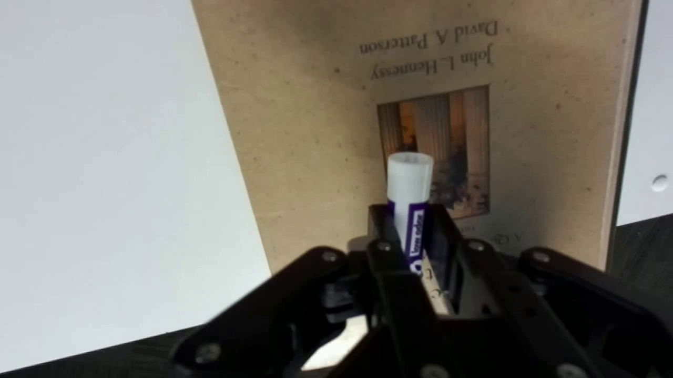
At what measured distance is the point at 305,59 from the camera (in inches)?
6.53

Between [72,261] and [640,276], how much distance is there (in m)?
1.502

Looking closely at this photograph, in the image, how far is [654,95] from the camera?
0.287m

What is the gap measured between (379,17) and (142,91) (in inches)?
6.88

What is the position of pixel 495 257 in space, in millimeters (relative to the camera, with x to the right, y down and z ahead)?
(50, 21, 122)

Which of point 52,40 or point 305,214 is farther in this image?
point 52,40

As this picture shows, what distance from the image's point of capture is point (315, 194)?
19.2cm

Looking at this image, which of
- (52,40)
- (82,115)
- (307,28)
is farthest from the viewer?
(82,115)

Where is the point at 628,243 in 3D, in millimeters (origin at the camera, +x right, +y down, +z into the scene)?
(876, 162, 1164)

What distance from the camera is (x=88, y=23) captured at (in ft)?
0.777

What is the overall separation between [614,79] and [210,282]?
301 mm

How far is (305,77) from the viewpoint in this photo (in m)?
0.169

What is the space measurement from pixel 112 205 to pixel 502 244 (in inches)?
10.58

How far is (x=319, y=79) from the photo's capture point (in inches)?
6.69

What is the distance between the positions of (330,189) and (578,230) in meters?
0.139

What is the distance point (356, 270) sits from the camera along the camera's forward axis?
0.123 metres

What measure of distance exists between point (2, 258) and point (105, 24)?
199mm

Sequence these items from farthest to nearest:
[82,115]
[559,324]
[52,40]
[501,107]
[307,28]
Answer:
[82,115] > [52,40] > [501,107] > [307,28] > [559,324]

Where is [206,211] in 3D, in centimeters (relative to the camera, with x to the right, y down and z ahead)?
(-10.0, 1.6, 29.4)

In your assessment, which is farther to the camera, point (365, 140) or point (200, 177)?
point (200, 177)

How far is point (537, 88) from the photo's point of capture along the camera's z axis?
0.179 meters

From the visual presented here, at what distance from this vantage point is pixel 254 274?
1.043 feet
